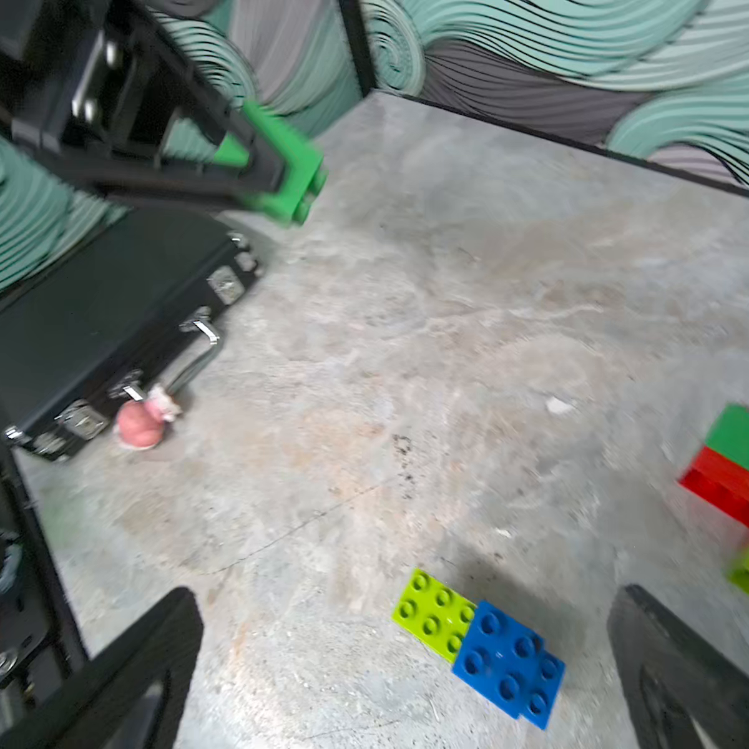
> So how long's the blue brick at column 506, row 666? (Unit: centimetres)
It comes to about 5.0 centimetres.
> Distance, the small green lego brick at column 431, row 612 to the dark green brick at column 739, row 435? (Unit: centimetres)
Best guess: 24.6 centimetres.
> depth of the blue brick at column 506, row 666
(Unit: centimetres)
Somewhere near 19.2 centimetres.
